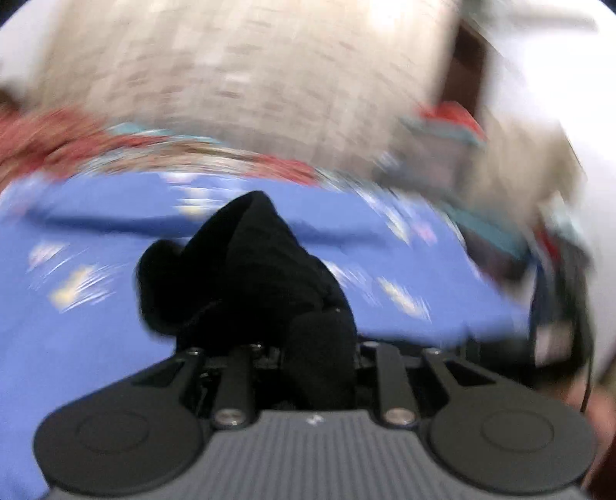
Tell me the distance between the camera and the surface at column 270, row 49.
108.5 centimeters

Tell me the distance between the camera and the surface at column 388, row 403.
6.3 centimeters

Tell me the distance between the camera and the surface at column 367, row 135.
148.0 centimeters

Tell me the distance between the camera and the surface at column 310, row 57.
116.3 centimeters

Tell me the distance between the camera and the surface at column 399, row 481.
4.0 centimeters

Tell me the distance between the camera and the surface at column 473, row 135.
103.1 centimeters

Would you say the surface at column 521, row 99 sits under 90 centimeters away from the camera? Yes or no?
No

